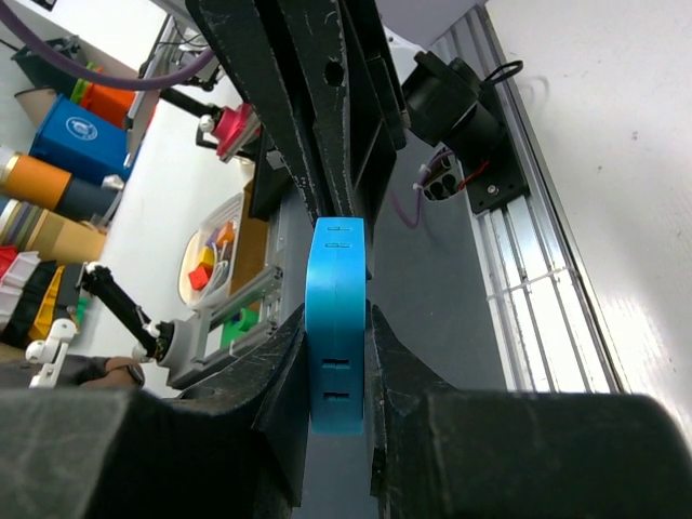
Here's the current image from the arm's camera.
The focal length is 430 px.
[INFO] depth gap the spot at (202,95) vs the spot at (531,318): 1.06 metres
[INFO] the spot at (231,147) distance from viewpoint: 1.43 metres
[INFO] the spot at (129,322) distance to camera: 0.88 metres
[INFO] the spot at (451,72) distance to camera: 0.44 metres
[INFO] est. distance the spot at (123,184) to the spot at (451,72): 2.61 metres
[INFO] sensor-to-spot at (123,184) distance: 2.56 metres
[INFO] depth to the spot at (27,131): 2.28 metres
